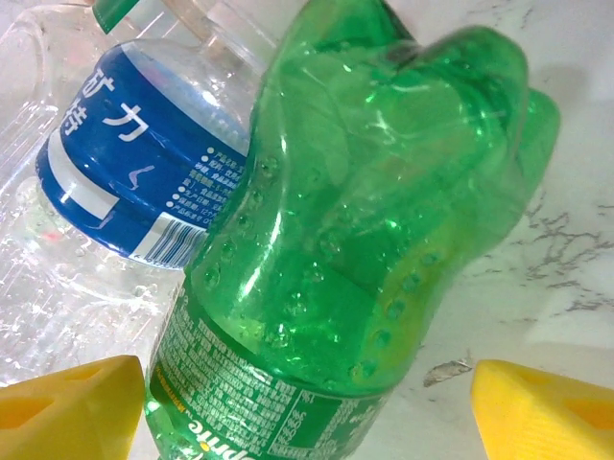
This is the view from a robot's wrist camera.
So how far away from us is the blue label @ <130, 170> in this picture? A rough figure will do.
Approximately 96 millimeters.

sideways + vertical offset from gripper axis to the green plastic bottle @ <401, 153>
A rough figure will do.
Right: 19 millimeters and up: 54 millimeters.

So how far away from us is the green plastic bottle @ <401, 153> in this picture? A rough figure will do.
Approximately 78 millimeters.

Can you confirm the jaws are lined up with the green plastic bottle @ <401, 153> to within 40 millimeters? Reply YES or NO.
NO.

